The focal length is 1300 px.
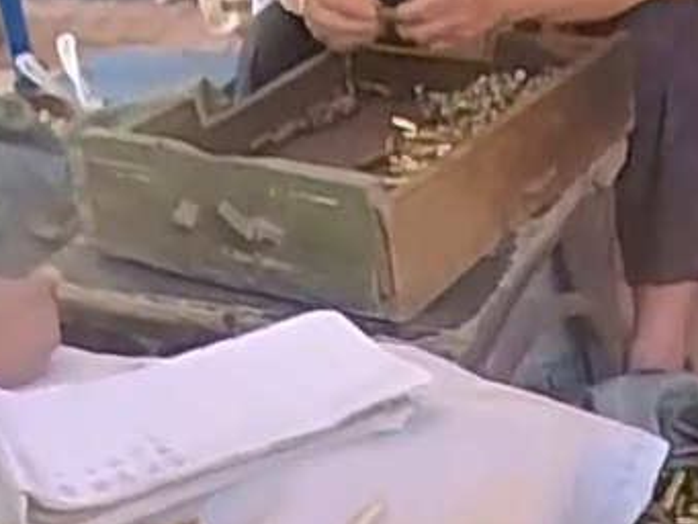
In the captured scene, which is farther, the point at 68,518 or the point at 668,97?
the point at 668,97

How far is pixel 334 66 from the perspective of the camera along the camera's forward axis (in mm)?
1378

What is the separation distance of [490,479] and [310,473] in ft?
0.27

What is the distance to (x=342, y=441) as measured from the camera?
60.0 centimetres

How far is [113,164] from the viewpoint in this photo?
1.12 metres

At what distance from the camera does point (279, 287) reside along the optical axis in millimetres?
1084

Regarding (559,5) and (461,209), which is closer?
(461,209)

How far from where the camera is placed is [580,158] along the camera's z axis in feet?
4.14

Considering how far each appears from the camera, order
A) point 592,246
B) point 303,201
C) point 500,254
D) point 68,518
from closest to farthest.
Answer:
1. point 68,518
2. point 303,201
3. point 500,254
4. point 592,246

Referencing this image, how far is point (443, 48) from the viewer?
1.36 m

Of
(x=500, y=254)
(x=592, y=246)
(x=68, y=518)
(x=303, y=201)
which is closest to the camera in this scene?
(x=68, y=518)

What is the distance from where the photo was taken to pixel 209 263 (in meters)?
1.11

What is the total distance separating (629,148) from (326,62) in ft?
1.08

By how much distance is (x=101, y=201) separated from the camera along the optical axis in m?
1.15

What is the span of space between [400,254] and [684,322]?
68.7cm

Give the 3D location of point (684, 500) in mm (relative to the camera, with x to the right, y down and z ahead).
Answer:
(322, 228, 1226)

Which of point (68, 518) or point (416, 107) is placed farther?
point (416, 107)

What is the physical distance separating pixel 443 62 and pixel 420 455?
849 mm

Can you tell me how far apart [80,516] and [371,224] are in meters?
0.46

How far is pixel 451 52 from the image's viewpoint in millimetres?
1356

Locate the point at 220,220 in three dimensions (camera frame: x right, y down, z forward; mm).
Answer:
(-105, -34, 1065)

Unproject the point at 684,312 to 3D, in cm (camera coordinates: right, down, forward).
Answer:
(40.7, 6.1, 156.4)

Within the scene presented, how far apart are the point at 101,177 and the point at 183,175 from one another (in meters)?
0.09
